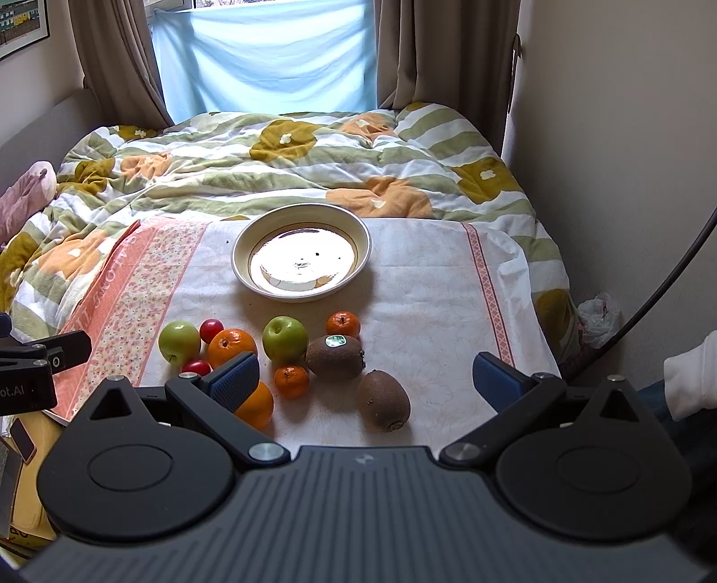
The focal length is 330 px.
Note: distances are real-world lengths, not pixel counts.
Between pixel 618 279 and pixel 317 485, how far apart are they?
95.5cm

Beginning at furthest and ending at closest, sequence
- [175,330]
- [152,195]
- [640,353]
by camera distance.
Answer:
[152,195] → [640,353] → [175,330]

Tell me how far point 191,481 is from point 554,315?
751 millimetres

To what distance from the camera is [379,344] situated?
15.39 inches

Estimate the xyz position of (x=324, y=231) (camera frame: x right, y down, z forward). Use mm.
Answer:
(-59, -69, 520)

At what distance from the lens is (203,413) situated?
6.8cm

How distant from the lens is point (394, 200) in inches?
34.33

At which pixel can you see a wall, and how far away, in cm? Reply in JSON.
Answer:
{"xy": [628, 157], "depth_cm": 62.2}

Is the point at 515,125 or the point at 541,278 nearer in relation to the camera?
the point at 541,278

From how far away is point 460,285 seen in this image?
1.487ft

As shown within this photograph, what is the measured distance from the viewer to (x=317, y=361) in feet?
1.11

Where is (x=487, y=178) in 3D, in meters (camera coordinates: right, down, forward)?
(0.382, -0.298, 0.945)

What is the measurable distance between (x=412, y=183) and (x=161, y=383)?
0.80 m

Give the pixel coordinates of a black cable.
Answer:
(672,278)

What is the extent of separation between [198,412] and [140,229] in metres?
0.63

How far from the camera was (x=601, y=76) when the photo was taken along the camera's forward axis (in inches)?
25.38

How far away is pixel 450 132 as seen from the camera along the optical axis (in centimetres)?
110.4

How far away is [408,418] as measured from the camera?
0.31 meters

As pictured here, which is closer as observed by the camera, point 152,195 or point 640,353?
point 640,353
